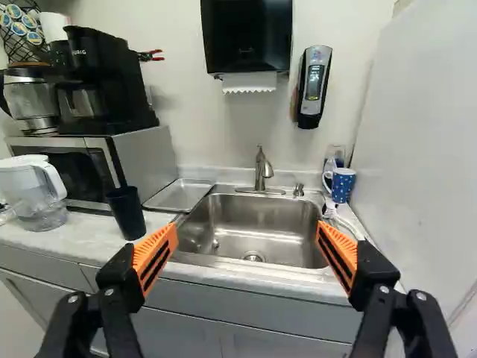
Prompt: Compute the real length of the dark cup. Tell me briefly.
Response: About 18.0 centimetres, I think.

Prompt: Report the depth value at the faucet near (261, 175). Answer in a sentence.
Response: I'd say 85.5 centimetres.

Prompt: The black towel dispenser and the black coffee maker: which one is nearer to the camera? Tell me briefly.
Response: The black towel dispenser.

Prompt: Work out how far the dark cup is from the camera's viewpoint. Answer in a sentence.
Response: The depth is 53.6 centimetres.

